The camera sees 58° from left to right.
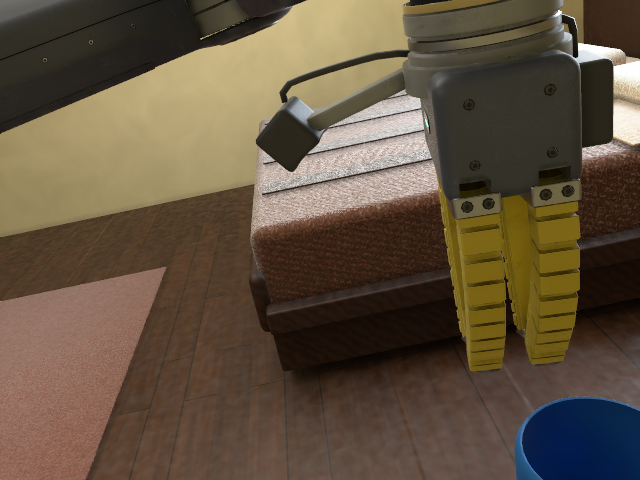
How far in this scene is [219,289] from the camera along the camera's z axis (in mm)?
2992

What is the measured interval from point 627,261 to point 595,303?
0.187 m

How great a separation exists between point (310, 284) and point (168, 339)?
0.947m

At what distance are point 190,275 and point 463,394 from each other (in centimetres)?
179.0

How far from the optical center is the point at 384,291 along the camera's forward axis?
1978 millimetres

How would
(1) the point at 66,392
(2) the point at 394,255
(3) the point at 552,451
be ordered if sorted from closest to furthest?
(3) the point at 552,451, (2) the point at 394,255, (1) the point at 66,392

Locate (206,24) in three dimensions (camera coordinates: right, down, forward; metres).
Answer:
(-0.097, -0.184, 0.494)

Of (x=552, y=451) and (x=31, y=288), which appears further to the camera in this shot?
(x=31, y=288)

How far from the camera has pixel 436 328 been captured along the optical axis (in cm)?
210.0

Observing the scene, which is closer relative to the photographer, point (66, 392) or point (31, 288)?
point (66, 392)

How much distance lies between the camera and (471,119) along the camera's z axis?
215mm

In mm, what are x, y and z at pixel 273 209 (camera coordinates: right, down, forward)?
(-168, -110, 2088)

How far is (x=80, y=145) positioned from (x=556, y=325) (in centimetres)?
457.7

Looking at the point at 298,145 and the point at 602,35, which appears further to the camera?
the point at 602,35

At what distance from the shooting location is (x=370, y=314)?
2.010 m

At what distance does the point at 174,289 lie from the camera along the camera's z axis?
309.5cm

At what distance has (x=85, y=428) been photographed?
2136mm

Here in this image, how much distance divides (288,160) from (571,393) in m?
1.839

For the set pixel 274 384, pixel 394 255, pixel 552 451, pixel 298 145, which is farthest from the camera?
pixel 274 384

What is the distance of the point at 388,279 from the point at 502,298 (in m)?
1.794

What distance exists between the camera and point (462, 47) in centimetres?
22.1

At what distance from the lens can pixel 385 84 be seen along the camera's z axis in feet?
0.838

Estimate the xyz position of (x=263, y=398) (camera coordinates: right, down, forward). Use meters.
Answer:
(-0.206, 0.578, 2.111)
